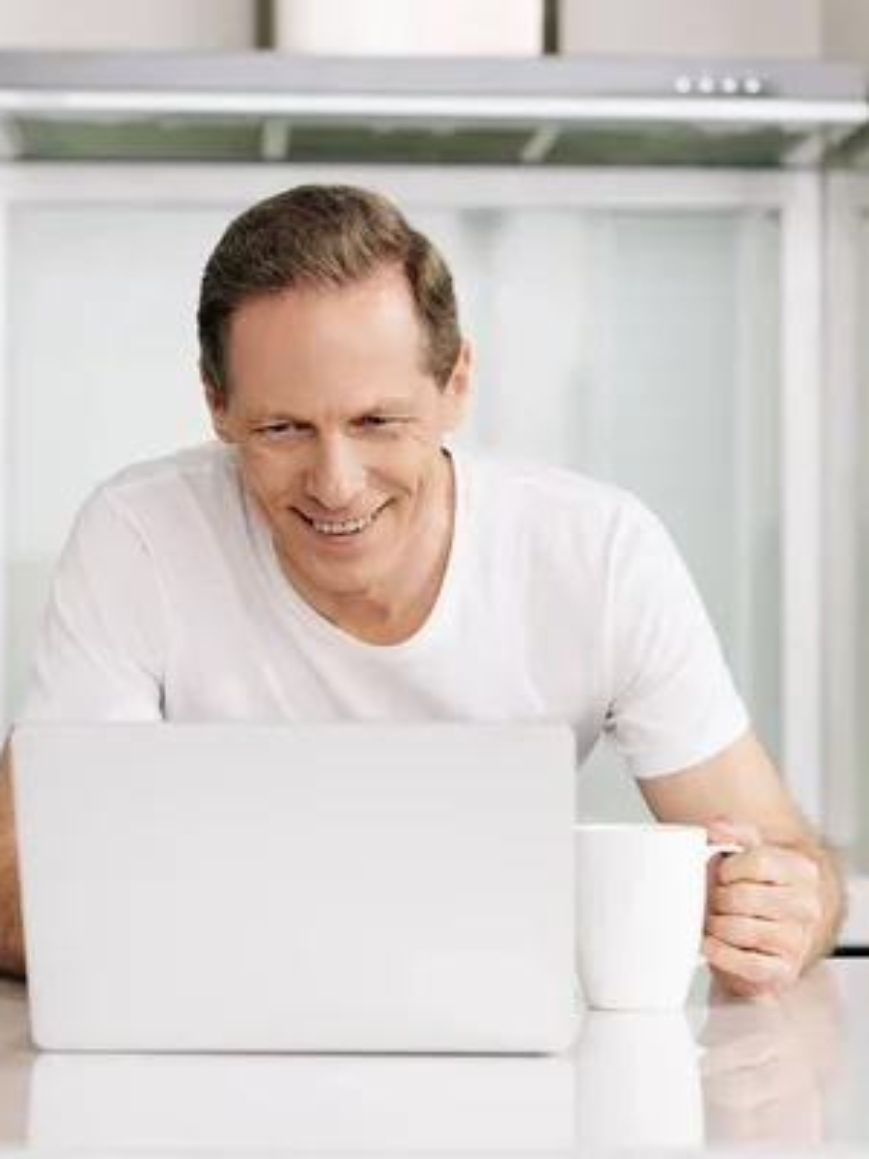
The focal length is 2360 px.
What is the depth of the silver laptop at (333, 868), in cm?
121.9
